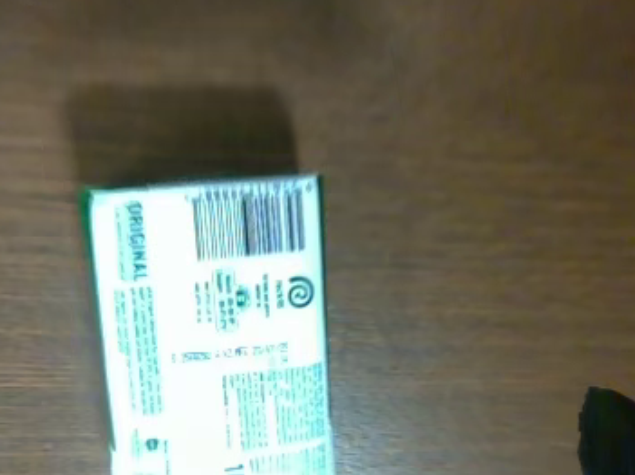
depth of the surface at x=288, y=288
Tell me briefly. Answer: Approximately 14.1 cm.
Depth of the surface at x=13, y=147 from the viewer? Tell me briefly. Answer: 14.6 cm.
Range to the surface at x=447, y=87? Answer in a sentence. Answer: That's 17.5 cm.
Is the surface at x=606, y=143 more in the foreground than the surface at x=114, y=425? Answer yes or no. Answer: no
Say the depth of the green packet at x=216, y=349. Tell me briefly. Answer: Depth: 13.9 cm.
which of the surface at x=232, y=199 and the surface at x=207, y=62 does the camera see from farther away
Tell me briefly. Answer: Probably the surface at x=207, y=62.
